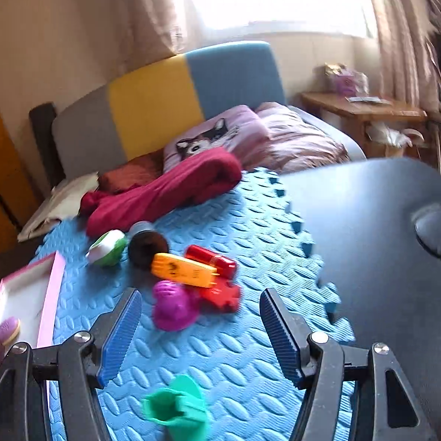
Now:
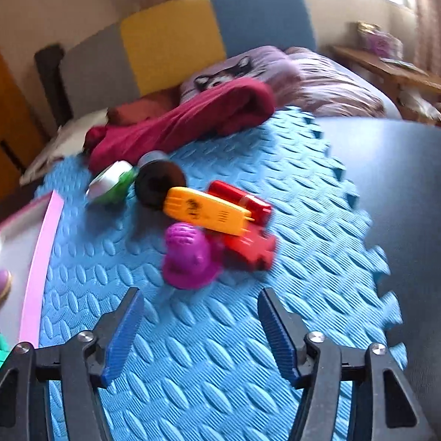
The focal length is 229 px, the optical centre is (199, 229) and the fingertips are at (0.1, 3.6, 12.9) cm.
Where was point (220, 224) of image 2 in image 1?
[194, 280]
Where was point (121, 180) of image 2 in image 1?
[116, 246]
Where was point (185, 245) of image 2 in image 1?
[168, 297]
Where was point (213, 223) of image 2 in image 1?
[189, 280]
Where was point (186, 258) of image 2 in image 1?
[170, 307]
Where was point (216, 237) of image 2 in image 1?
[193, 290]
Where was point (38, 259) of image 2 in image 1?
[47, 311]
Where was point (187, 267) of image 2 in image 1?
[171, 313]
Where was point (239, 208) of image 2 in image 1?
[207, 267]
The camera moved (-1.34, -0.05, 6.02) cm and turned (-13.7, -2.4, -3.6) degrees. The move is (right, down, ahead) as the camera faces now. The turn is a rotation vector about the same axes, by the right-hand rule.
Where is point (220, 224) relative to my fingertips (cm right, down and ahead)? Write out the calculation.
In image 1: (194, 280)
Lens distortion: small
Without the rotation = (194, 280) rotated by (13.7, 2.4, 3.6) degrees = (202, 224)
Shift in x = 202 - 220 = -18 px
Pixels from centre = 202 - 199 = 3 px
Depth = (focal length · move right - pixels from centre · move ahead) / shift = (229 · (-1.34) - 3 · 6.02) / (-18) = (-306.86 - 18.06) / (-18) = -324.92 / (-18) = 18.1 cm
Right of the camera = (x - centre x) · depth / focal length = (220 - 199) · 18.1 / 229 = 1.7 cm
Down from the camera = (y - centre y) · depth / focal length = (224 - 229) · 18.1 / 229 = -0.4 cm
Offset = (right, down, depth) - fingertips = (1.7, -0.4, 18.1) - (0.1, 3.6, 12.9) = (1.6, -4.0, 5.2) cm
Between the fingers? no
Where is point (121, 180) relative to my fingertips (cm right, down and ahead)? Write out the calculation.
In image 1: (116, 246)
Lens distortion: small
Without the rotation = (116, 246) rotated by (13.7, 2.4, 3.6) degrees = (127, 186)
Shift in x = 127 - 121 = 6 px, too small to triangulate
Depth by eye ≈ 25.5 cm
Right of the camera ≈ -9.3 cm
Down from the camera ≈ -5.9 cm
Offset = (right, down, depth) - fingertips = (-9.3, -5.9, 25.5) - (0.1, 3.6, 12.9) = (-9.4, -9.5, 12.6) cm
Between the fingers? no
